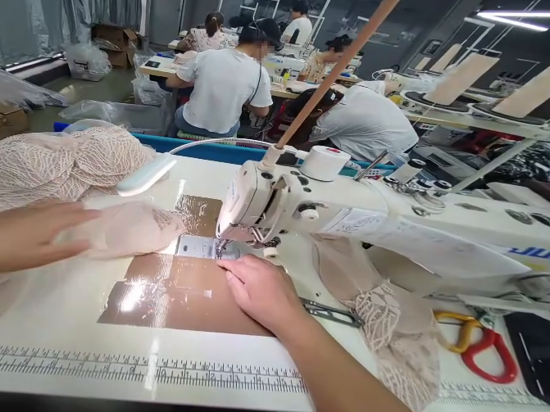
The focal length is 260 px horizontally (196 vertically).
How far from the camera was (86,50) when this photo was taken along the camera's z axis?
1.950 metres

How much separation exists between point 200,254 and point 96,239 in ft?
0.521

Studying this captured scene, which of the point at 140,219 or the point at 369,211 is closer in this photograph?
the point at 369,211

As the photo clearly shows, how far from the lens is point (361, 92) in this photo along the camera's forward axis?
1.425 metres

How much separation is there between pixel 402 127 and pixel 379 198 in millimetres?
1476

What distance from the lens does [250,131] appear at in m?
2.069

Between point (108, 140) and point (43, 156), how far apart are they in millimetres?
110

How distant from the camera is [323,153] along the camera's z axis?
0.926 feet

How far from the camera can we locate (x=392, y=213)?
306 mm

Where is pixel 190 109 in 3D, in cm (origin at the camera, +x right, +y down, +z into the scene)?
(-38.5, -59.3, 107.8)

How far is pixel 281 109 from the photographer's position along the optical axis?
5.760ft

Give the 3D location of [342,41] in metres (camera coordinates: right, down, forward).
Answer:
(0.496, -1.587, 1.847)

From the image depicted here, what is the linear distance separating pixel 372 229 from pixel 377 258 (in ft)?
0.731

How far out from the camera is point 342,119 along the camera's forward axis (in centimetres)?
144.2

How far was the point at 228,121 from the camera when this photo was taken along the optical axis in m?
1.110

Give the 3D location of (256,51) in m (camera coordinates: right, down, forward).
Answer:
(-0.068, -0.882, 1.015)

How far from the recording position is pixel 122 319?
0.289 meters

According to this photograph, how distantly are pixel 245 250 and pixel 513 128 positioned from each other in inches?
23.49

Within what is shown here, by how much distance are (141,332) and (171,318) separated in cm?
3.7
